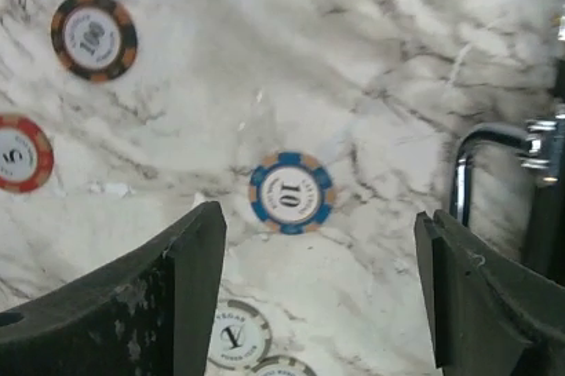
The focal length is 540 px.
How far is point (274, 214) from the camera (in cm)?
25.5
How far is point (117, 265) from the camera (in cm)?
10.3
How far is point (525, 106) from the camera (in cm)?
23.3
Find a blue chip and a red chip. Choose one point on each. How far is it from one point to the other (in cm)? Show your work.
Blue chip: pixel (291, 192), depth ≈ 25.2 cm
Red chip: pixel (13, 150), depth ≈ 26.1 cm
Offset across the image ≈ 13.8 cm
Depth offset = 26.1 - 25.2 = 0.9 cm
Straight-line distance = sqrt(offset across the image^2 + depth offset^2) = sqrt(13.8^2 + 0.9^2) = 13.8 cm
